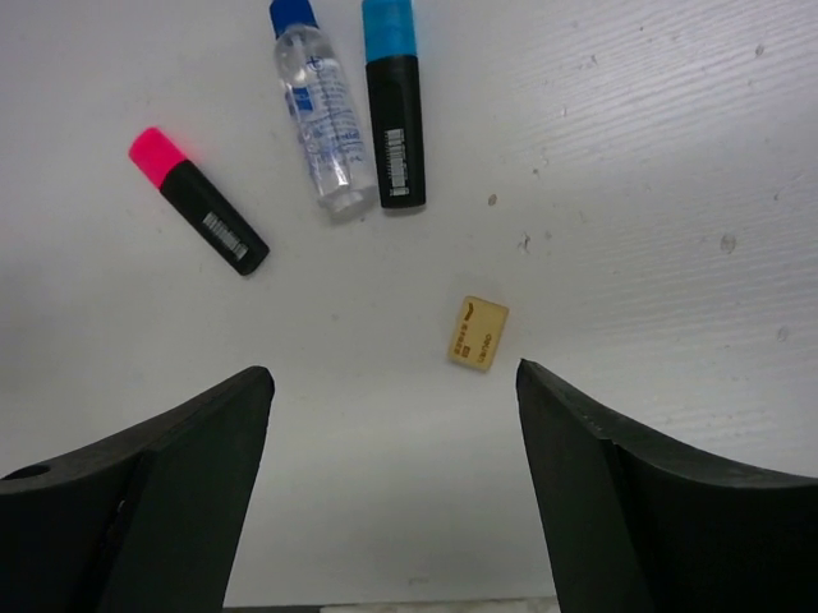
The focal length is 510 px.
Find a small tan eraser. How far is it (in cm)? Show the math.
Pixel: (481, 319)
Endpoints: (467, 366), (487, 301)
Span in pixels = √((487 − 467)² + (366 − 301)²) = 68 px
Real span ≈ 3.4 cm
Depth = focal length × real span / span in pixels = 510 × 3.4 / 68 = 25.5 cm
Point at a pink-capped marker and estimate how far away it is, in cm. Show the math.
Pixel: (174, 175)
Endpoints: (182, 215), (213, 186)
Span in pixels = √((213 − 182)² + (215 − 186)²) = 42 px
Real span ≈ 2.5 cm
Depth = focal length × real span / span in pixels = 510 × 2.5 / 42 = 30.4 cm
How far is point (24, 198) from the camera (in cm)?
34.6
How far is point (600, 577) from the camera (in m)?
0.085
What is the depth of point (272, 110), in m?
0.286
